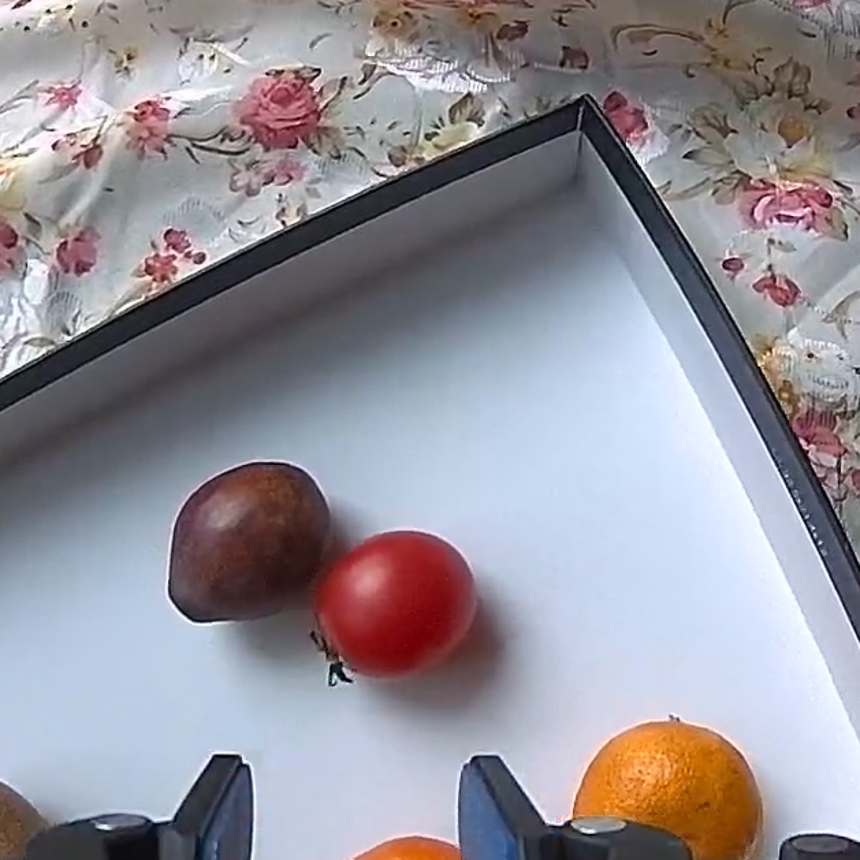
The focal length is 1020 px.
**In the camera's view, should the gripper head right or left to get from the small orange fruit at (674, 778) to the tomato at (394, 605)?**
left

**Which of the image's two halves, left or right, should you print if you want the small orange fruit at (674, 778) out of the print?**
left

